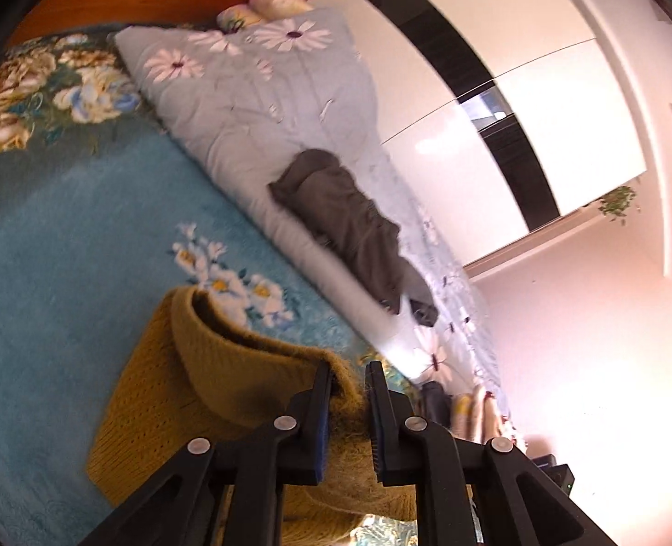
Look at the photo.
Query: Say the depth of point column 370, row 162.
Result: That's 109.0 centimetres.
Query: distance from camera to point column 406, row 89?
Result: The depth is 132.5 centimetres.
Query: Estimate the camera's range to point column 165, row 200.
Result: Maybe 38.1 centimetres.
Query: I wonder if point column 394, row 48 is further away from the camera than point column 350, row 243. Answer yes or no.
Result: yes
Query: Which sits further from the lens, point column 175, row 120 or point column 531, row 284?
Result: That would be point column 531, row 284.
